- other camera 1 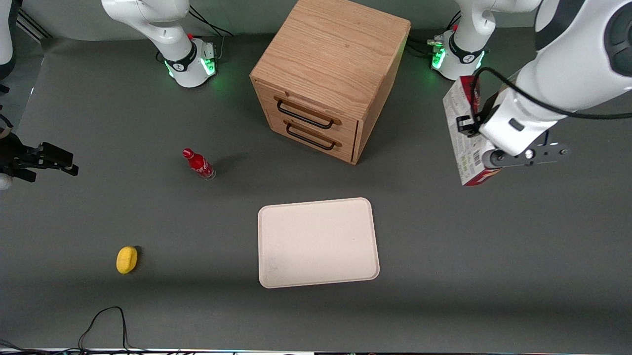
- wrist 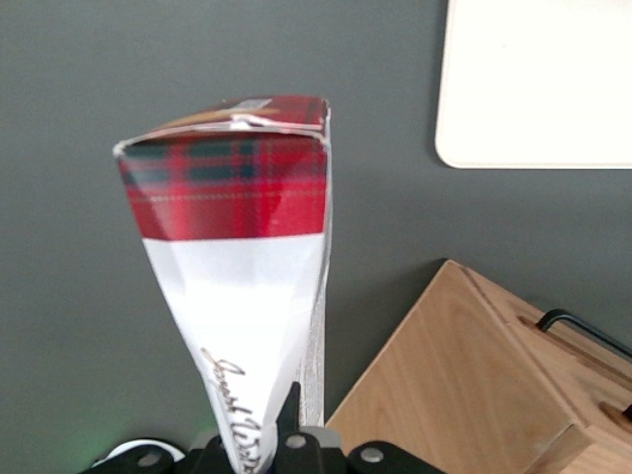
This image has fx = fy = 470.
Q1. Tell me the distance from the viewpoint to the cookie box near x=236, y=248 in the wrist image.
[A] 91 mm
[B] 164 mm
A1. [A]

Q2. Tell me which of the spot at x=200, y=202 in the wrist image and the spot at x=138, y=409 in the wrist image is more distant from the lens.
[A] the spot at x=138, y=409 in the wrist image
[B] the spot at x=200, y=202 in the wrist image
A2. [A]

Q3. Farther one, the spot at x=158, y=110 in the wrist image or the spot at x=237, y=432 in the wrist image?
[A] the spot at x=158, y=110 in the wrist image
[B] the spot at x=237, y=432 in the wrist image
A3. [A]

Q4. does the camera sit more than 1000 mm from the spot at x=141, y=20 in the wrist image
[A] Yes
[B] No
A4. [B]

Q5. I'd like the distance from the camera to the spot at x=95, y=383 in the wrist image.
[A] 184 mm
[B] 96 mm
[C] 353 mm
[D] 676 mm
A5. [D]

